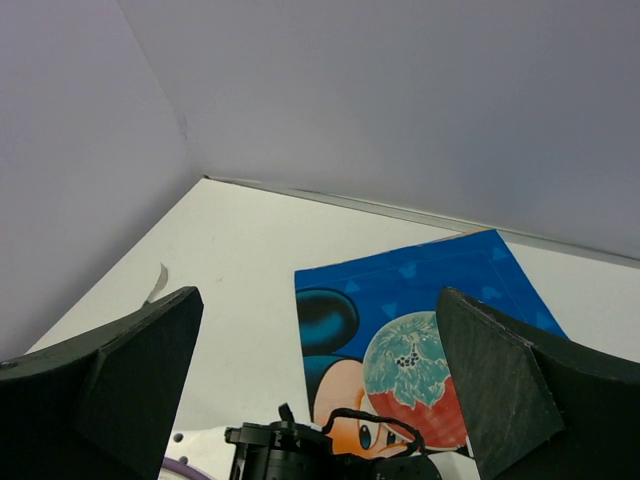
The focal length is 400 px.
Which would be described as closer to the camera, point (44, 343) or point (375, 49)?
point (375, 49)

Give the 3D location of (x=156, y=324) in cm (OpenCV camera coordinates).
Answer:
(-4.5, 2.4, 11.0)

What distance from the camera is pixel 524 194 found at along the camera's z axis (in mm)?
724

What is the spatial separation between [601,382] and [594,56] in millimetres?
630

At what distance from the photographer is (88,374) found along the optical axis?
79 millimetres

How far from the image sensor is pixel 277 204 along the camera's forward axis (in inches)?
38.23

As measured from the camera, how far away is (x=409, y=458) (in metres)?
0.29

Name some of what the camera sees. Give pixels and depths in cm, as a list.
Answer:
- plate [420,378]: 59.8 cm

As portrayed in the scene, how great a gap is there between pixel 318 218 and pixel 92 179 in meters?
0.52

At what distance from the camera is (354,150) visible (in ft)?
2.74

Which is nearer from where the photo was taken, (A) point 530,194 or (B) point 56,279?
(A) point 530,194

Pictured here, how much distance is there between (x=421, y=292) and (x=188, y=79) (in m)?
0.71

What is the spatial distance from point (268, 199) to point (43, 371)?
936mm

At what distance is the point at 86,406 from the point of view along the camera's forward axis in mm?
78

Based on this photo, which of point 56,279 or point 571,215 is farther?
point 56,279

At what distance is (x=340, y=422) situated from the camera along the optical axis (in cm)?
58.2

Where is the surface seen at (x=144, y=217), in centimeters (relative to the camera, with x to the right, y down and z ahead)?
(-44.8, -5.5, 102.3)

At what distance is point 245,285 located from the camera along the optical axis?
806mm
